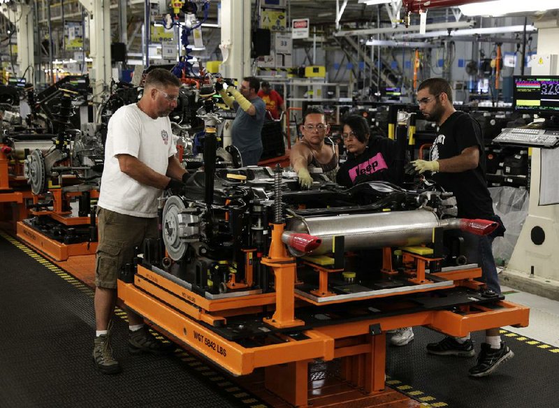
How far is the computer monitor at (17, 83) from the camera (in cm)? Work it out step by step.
Endpoints: (8, 81), (26, 83)
True span ~ 34.7 cm
Apparent span = sqrt((26 - 8)**2 + (83 - 81)**2) = 18 px
Focal length ~ 740 px
Distance from the camera = focal length * true span / apparent span = 740 * 34.7 / 18 = 1426.6 cm
